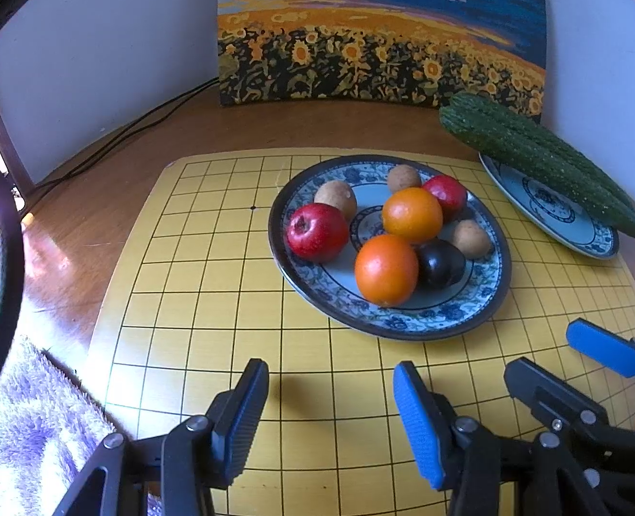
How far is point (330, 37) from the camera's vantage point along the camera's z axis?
0.29 m

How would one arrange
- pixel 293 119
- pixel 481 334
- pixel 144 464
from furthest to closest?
1. pixel 293 119
2. pixel 481 334
3. pixel 144 464

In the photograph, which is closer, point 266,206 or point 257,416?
point 257,416

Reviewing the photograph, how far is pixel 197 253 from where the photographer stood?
0.17 m

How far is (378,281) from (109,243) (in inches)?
7.61

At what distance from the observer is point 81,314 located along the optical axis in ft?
0.47

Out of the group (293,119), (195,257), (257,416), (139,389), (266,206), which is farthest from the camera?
(293,119)

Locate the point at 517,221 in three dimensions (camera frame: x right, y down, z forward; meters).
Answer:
(0.163, -0.035, 0.202)

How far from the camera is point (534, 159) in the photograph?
193 millimetres

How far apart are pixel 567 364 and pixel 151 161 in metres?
0.38

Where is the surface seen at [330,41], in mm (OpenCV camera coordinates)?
(13, -271, 295)

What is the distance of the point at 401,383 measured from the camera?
10.3 centimetres

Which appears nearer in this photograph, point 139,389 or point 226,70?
point 139,389

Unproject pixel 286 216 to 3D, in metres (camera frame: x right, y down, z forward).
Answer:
(-0.019, -0.025, 0.174)

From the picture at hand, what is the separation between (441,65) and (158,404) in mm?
457

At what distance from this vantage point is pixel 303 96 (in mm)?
332

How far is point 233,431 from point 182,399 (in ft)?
0.21

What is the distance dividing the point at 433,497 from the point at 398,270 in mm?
104

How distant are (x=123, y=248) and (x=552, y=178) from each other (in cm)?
34.7

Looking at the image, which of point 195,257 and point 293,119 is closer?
point 195,257

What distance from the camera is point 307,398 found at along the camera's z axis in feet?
0.39

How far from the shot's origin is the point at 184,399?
0.12 meters

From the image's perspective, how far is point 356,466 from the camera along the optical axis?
0.10m
